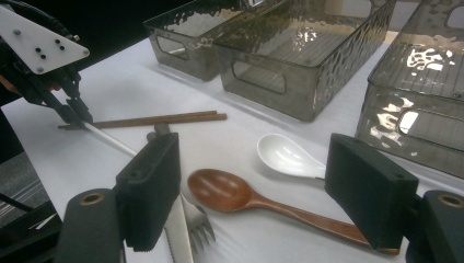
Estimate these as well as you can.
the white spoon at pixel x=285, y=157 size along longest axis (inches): 2.7
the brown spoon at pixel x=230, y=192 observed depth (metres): 0.219
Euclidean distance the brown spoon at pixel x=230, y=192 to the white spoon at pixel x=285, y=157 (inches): 2.7
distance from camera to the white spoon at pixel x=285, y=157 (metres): 0.245
